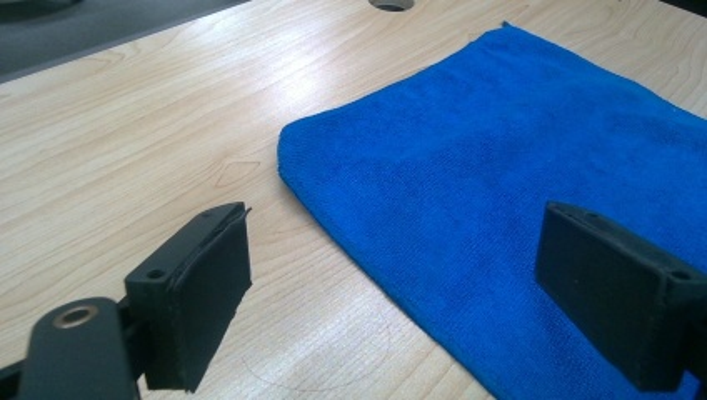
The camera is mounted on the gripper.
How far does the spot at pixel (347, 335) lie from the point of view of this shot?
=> ~17.5 centimeters
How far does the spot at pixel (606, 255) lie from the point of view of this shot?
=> ~7.4 centimeters
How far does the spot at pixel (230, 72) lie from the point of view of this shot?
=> ~29.1 centimeters
